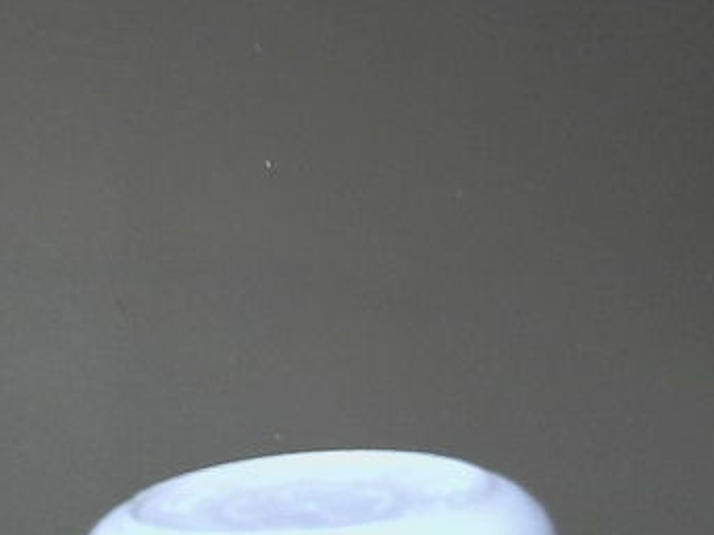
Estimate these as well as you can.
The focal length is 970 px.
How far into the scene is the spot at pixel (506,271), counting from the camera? Somewhere near 29.1 centimeters.
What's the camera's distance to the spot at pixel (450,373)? Estimated at 31.2 centimeters.
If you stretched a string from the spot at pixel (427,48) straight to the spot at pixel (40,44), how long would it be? Approximately 12.4 centimeters.
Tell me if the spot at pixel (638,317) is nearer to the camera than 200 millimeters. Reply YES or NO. NO.
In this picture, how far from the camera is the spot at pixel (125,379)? Estimated at 35.1 centimeters.
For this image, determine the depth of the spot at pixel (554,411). Its depth is about 30.7 centimeters.
